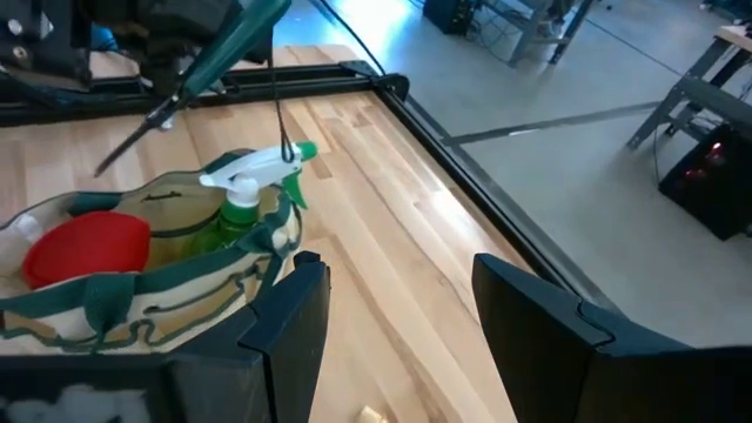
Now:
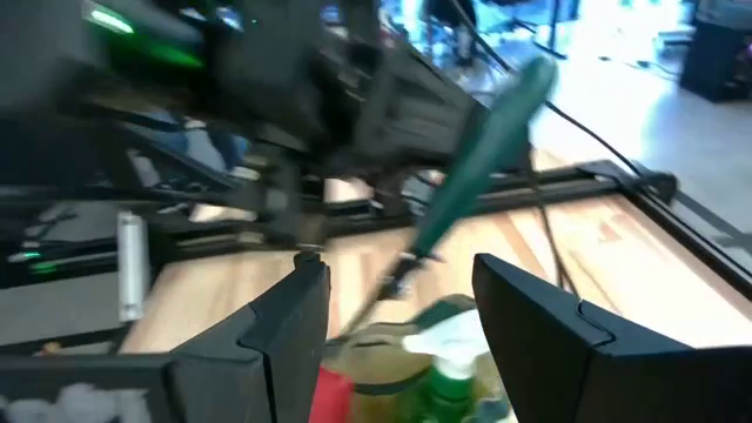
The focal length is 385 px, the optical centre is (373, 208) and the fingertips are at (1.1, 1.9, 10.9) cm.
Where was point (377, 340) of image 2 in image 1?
[170, 192]
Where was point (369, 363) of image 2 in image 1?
[165, 213]
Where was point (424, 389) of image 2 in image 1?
[217, 222]
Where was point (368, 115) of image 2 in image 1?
out of view
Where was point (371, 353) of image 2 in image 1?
[166, 204]
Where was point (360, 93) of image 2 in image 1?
out of view
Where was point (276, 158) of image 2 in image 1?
out of view
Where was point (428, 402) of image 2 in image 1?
[222, 233]
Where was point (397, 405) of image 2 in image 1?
[195, 242]
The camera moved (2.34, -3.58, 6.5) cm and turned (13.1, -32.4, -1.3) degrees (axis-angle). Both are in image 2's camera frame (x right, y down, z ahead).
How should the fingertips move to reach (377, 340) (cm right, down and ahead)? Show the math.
Same point in image 1: (170, 192)
Lens distortion: small
Without the rotation = (170, 192) rotated by (-13.1, 32.4, 1.3) degrees = (403, 278)
Shift in y = 278 - 340 = -62 px
Pixels from centre = 278 - 208 = 70 px
Depth = (focal length * move down - pixels from centre * move ahead) / shift = (385 * (-3.58) - 70 * 6.5) / (-62) = (-1378.3 - 455) / (-62) = -1833.3 / (-62) = 29.6 cm
Right of the camera = (x - centre x) * depth / focal length = (377 - 373) * 29.6 / 385 = 0.3 cm
Down from the camera = (y - centre y) * depth / focal length = (340 - 208) * 29.6 / 385 = 10.1 cm
Offset = (right, down, depth) - fingertips = (0.3, 10.1, 29.6) - (1.1, 1.9, 10.9) = (-0.8, 8.2, 18.7) cm
Would closing now pinch that exact spot? no
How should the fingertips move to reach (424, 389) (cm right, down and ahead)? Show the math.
Same point in image 1: (217, 222)
Lens distortion: small
Without the rotation = (217, 222) rotated by (-13.1, 32.4, 1.3) degrees = (442, 310)
Shift in y = 310 - 389 = -79 px
Pixels from centre = 310 - 208 = 102 px
Depth = (focal length * move down - pixels from centre * move ahead) / shift = (385 * (-3.58) - 102 * 6.5) / (-79) = (-1378.3 - 663) / (-79) = -2041.3 / (-79) = 25.8 cm
Right of the camera ~ 3.4 cm
Down from the camera ~ 12.3 cm
Offset = (right, down, depth) - fingertips = (3.4, 12.3, 25.8) - (1.1, 1.9, 10.9) = (2.3, 10.4, 14.9) cm
Would closing now pinch that exact spot? no
